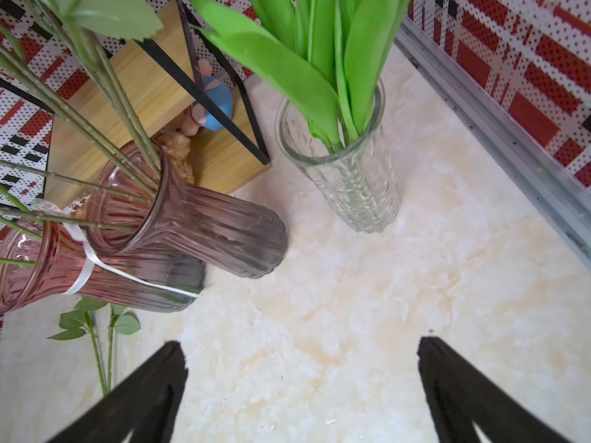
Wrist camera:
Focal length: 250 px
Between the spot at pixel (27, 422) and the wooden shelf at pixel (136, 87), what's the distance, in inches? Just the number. 27
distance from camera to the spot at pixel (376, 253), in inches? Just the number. 13
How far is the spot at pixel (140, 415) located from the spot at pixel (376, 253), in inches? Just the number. 11
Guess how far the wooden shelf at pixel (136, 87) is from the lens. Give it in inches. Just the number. 13
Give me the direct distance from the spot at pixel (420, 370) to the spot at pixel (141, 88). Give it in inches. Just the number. 16
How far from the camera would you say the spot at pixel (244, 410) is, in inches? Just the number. 13
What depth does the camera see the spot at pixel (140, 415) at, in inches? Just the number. 3
